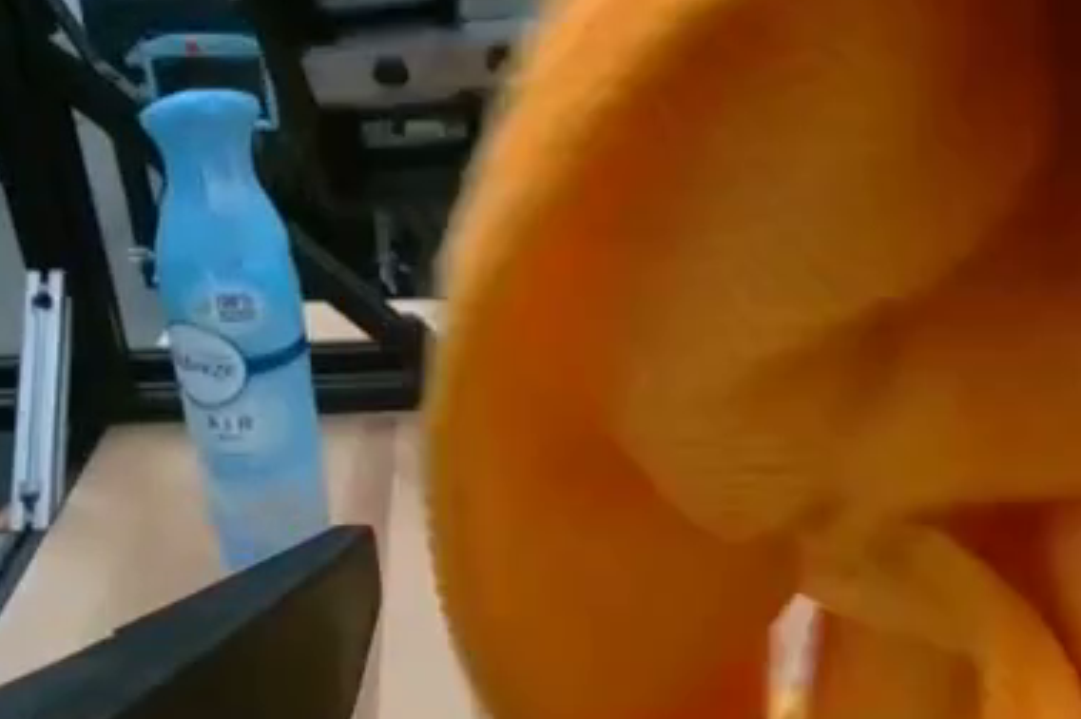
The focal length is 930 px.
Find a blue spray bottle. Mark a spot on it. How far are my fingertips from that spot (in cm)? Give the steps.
Where the fingertips would meet: at (725, 563), depth ≈ 10.9 cm
Blue spray bottle: at (232, 340), depth ≈ 40.0 cm
Ahead = object depth - fingertip depth = 40.0 - 10.9 = 29.1 cm
Right of the fingertips ≈ -18.4 cm
Down from the fingertips ≈ -4.6 cm
Total distance = sqrt(ahead^2 + right^2 + down^2) = sqrt(29.1^2 + (-18.4)^2 + (-4.6)^2) = 34.7 cm
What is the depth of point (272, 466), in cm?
43.5
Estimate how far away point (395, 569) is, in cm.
48.7
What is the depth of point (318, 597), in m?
0.09
